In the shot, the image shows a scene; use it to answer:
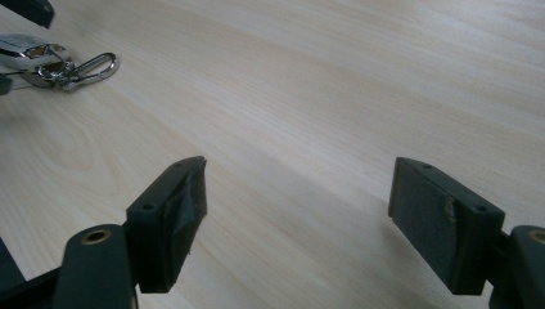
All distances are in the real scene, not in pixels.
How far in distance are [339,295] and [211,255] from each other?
0.201 ft

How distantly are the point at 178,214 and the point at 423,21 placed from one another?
0.542 feet

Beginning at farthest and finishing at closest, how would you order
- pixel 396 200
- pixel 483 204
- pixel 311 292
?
pixel 311 292 > pixel 396 200 > pixel 483 204

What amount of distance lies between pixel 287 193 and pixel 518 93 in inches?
4.61

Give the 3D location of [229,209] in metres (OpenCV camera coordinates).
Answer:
(-0.021, 0.028, 0.141)

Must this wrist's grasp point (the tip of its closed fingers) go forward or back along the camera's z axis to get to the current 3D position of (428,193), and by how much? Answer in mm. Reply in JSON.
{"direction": "back", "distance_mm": 35}

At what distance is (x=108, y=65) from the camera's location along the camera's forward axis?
0.695 ft

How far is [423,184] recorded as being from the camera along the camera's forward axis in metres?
0.079

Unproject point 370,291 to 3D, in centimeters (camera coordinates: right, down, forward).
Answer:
(4.0, 5.5, 11.2)

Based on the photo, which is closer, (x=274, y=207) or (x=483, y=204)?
(x=483, y=204)

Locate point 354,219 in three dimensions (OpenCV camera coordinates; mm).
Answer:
(37, 29, 125)

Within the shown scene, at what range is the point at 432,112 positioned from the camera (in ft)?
0.443

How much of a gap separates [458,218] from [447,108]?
0.085 meters

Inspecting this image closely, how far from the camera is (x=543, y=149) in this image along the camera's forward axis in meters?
0.117

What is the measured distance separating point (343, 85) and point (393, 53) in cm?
3.3

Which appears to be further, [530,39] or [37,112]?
[37,112]

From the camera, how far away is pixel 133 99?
0.621ft

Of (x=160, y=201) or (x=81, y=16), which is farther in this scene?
(x=81, y=16)

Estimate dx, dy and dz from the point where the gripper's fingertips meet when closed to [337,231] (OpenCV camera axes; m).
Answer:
(0.020, 0.028, 0.012)

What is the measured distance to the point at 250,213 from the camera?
13.8cm

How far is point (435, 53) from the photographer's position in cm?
14.7

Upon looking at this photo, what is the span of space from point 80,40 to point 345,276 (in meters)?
0.269

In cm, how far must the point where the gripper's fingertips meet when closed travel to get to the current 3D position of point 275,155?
3.6

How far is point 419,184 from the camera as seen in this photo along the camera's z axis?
0.266 ft

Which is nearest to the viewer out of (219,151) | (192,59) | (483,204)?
(483,204)

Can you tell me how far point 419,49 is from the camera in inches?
5.92

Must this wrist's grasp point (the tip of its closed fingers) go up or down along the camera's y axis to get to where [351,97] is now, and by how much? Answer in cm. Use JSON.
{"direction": "up", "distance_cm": 3.7}
